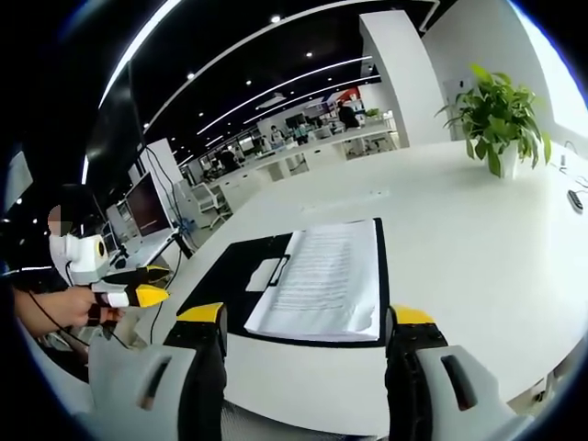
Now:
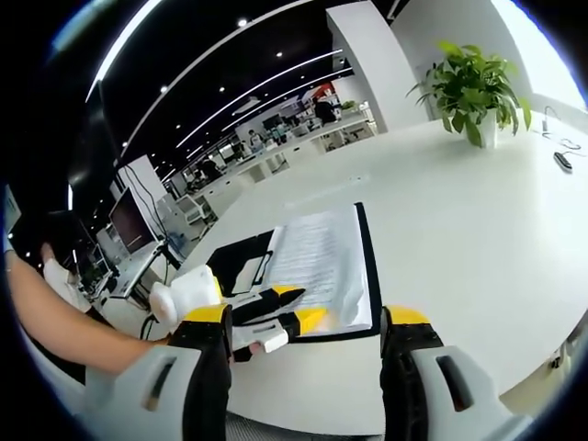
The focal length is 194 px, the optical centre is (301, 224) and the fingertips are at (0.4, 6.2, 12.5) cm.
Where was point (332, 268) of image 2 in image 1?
[346, 278]
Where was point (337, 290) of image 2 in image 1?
[350, 299]
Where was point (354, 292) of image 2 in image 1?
[366, 304]
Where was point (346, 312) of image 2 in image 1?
[358, 321]
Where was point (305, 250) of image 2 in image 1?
[322, 258]
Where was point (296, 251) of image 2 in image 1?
[313, 257]
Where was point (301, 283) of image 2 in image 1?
[316, 288]
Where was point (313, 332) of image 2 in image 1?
[324, 337]
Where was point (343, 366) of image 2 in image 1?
[349, 370]
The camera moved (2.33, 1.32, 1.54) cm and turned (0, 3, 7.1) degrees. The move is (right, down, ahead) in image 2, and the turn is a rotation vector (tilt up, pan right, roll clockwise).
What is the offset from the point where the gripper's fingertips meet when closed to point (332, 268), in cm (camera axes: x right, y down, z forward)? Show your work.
Same point in image 1: (346, 278)
Lens distortion: too large to triangulate
Depth ≈ 29.9 cm
Right of the camera ≈ 4.8 cm
Down from the camera ≈ 7.0 cm
From the fingertips = (right, down, depth) − fingertips = (4.8, 7.0, 29.9) − (0.4, 6.2, 12.5) = (4.4, 0.8, 17.4) cm
Would the fingertips close on that exact spot? no
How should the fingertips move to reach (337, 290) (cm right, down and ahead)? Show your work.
Same point in image 1: (350, 299)
Lens distortion: too large to triangulate
Depth ≈ 25.3 cm
Right of the camera ≈ 5.0 cm
Down from the camera ≈ 9.1 cm
From the fingertips = (right, down, depth) − fingertips = (5.0, 9.1, 25.3) − (0.4, 6.2, 12.5) = (4.6, 2.9, 12.8) cm
Would the fingertips close on that exact spot? no
